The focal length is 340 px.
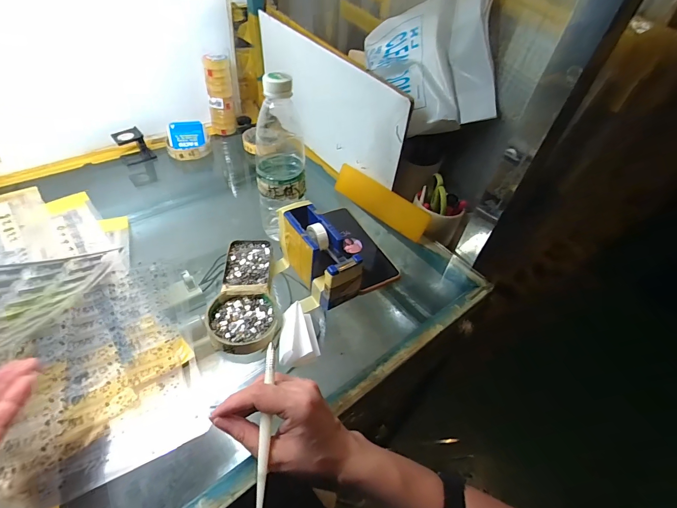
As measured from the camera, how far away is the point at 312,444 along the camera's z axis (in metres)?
0.29

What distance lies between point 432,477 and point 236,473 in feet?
0.62

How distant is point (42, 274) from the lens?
43.2cm

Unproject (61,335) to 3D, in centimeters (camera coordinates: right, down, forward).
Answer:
(-31.1, 9.2, 38.4)

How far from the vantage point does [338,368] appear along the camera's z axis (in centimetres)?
56.5

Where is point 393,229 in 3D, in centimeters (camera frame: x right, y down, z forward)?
(9.2, -4.1, 57.2)

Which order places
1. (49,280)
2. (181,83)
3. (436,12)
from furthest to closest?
(181,83) > (436,12) > (49,280)

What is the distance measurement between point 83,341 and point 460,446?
109.5 cm

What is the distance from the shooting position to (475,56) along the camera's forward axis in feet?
1.55

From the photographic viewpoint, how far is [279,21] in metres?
0.64

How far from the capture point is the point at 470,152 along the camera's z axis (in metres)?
0.57

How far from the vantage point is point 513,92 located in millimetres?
463

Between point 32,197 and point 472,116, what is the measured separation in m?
0.69

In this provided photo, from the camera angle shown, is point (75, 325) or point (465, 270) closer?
point (75, 325)

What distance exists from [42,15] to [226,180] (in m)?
0.43

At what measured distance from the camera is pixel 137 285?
439 millimetres

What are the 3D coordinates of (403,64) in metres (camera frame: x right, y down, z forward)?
(0.097, -0.283, 0.512)

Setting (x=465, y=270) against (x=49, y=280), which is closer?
(x=49, y=280)

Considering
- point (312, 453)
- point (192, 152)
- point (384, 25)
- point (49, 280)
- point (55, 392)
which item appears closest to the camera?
point (312, 453)

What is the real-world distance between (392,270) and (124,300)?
461 millimetres

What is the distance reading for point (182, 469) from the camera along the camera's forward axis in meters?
0.31

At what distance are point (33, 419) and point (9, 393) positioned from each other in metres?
0.09
